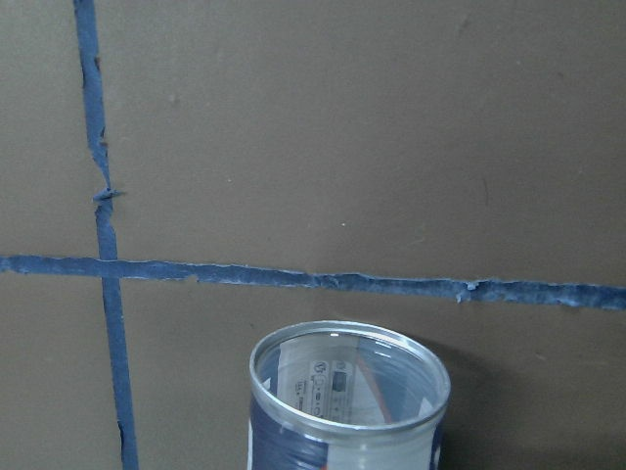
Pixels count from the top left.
| farther-by pixel (239, 329) vs pixel (484, 261) | 1.2 in |
| pixel (302, 417)–pixel (239, 329) distance | 3.1 in |
| pixel (611, 345) / pixel (510, 430) distance | 2.3 in |
| depth gap pixel (611, 345) vs pixel (302, 417) | 1.5 in |
